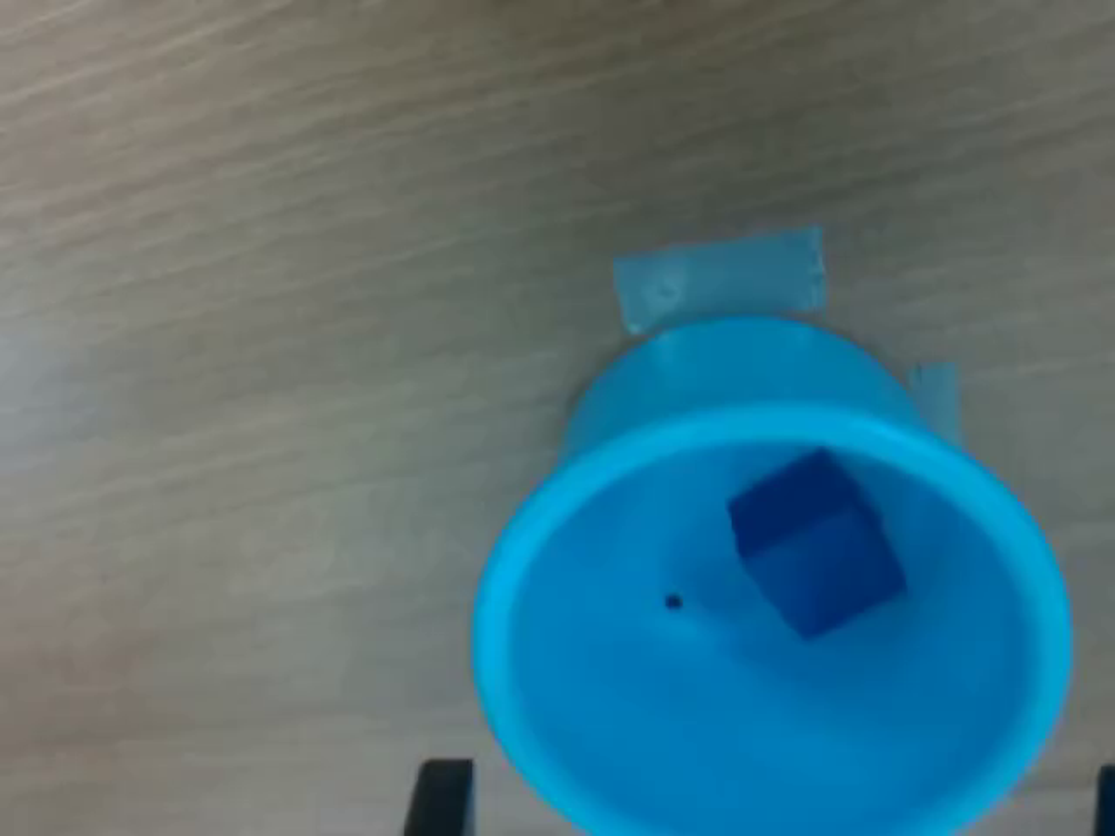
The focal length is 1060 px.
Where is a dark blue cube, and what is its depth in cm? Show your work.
Pixel: (817, 542)
Endpoints: (772, 475), (855, 615)
Size in the image = √((855 − 772)² + (615 − 475)²) = 163 px
Physical size ≈ 3.5 cm
Depth = focal length × physical size ÷ size in the image = 1060 × 3.5 ÷ 163 = 22.8 cm
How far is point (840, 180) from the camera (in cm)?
21.9
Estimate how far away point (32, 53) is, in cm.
22.5
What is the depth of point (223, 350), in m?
0.249
